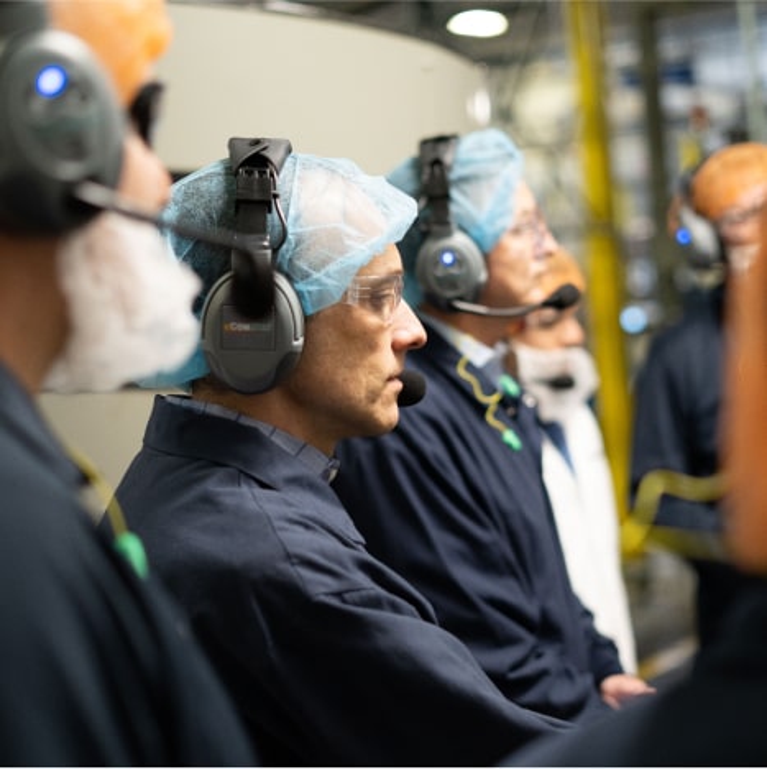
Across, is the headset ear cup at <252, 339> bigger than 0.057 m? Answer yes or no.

Yes

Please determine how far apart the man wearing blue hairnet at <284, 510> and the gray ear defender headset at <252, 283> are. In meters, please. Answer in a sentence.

I'd say 0.18 m.

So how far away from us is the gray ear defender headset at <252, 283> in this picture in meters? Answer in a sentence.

It's about 1.58 m away.

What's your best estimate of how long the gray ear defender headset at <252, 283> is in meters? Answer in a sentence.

I'd say 0.20 m.

